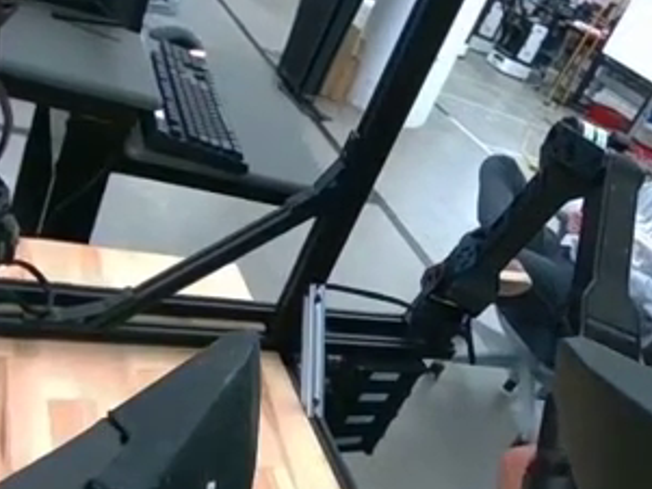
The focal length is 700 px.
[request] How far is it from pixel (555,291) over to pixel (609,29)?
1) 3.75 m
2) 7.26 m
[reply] 1) 3.75 m
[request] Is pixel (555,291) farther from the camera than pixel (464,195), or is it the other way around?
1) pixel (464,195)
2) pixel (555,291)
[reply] 1) pixel (464,195)
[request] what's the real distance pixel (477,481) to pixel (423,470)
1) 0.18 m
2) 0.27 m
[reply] 1) 0.18 m
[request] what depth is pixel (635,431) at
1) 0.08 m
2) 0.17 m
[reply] 1) 0.08 m
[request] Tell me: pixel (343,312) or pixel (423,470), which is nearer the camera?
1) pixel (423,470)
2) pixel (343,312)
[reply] 2) pixel (343,312)
